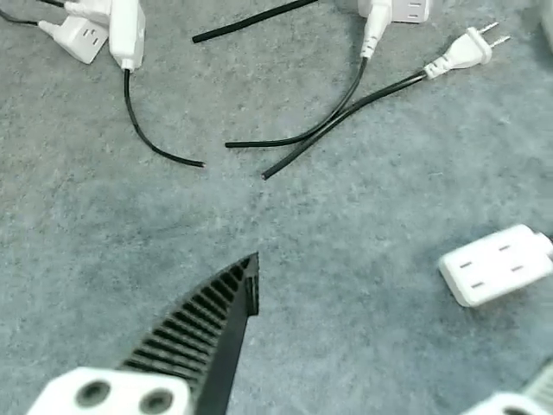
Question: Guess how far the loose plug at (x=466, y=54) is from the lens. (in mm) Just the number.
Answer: 250

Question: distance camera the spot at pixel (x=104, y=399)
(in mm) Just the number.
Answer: 69

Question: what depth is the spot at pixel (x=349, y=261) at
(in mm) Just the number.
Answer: 242

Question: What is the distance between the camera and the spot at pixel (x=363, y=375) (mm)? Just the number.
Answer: 225

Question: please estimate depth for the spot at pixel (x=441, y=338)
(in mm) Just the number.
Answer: 220

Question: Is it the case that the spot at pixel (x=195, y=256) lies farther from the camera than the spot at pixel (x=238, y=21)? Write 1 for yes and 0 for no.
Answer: 0

